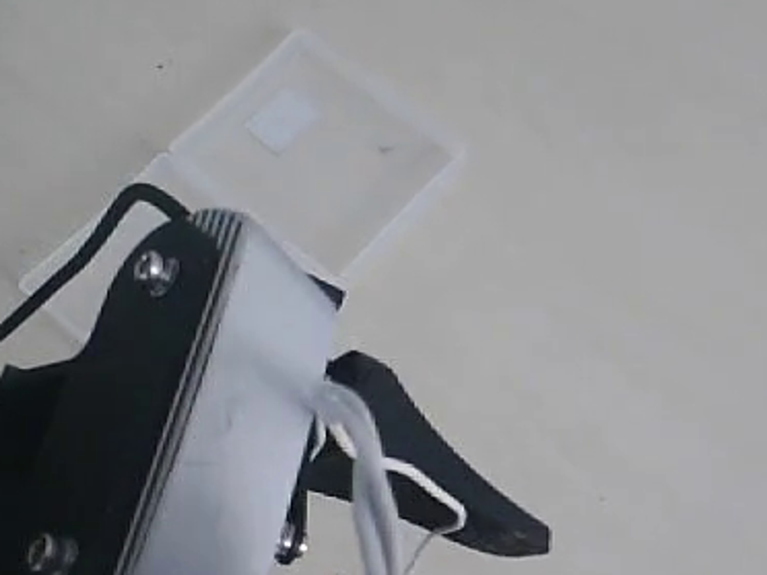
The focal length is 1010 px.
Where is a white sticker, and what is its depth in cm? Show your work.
Position in the image: (287, 114)
Endpoints: (261, 141), (305, 97)
Apparent size = √((305 - 261)² + (141 - 97)²) = 62 px
Real size ≈ 3.3 cm
Distance = focal length × real size / apparent size = 1010 × 3.3 / 62 = 53.8 cm
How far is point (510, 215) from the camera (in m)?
0.50
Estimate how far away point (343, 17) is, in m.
0.55
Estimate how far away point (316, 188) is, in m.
0.51
